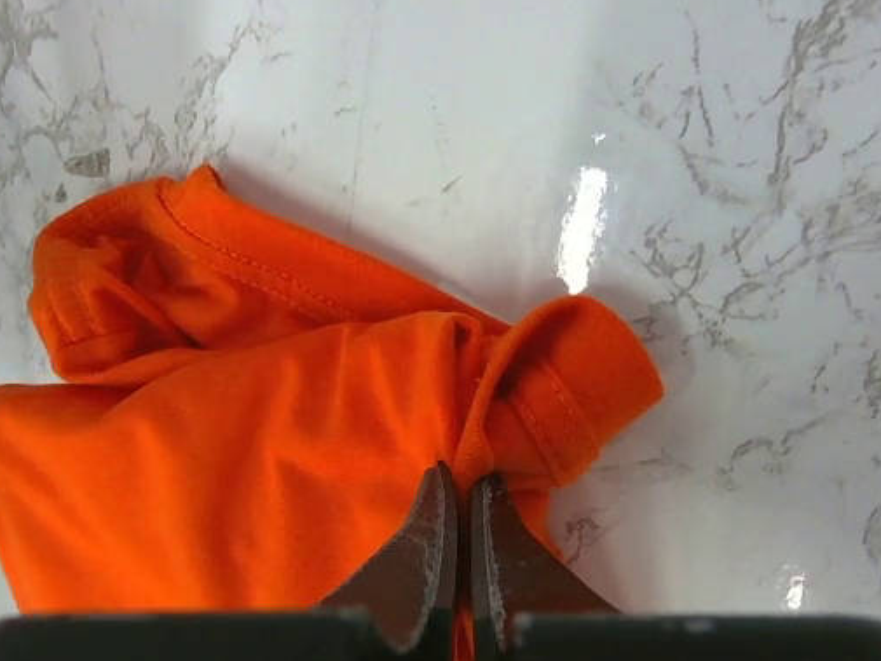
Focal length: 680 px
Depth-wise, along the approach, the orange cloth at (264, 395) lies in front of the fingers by 0.031 meters.
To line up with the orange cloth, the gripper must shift left.
